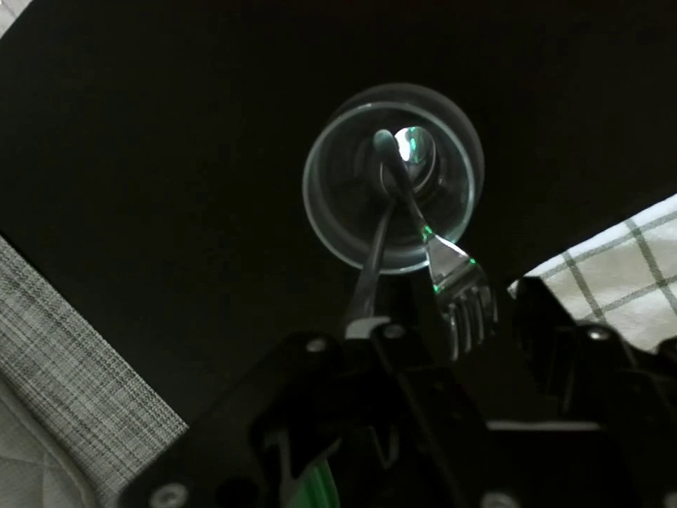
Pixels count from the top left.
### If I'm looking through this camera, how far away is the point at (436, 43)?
I'd say 29 cm.

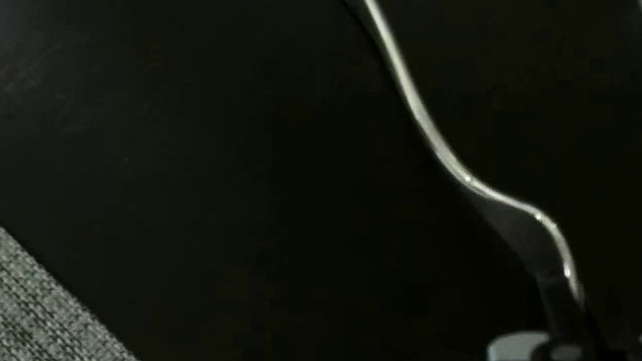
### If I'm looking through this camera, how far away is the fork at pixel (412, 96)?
I'd say 24 cm.

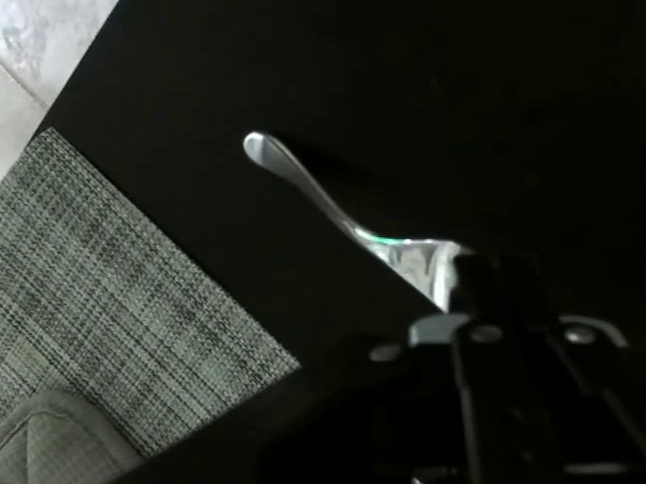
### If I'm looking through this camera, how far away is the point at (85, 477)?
I'd say 33 cm.

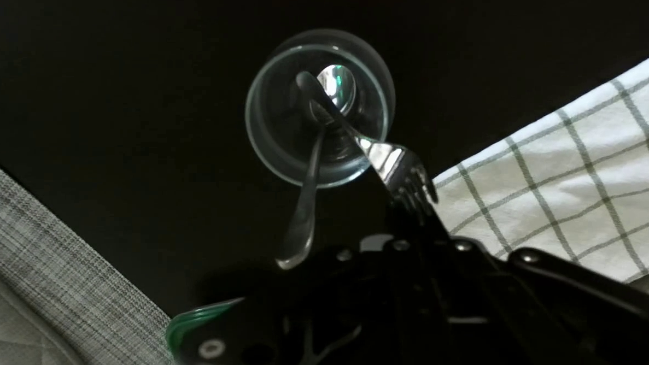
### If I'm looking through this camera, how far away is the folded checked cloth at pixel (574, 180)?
I'd say 29 cm.

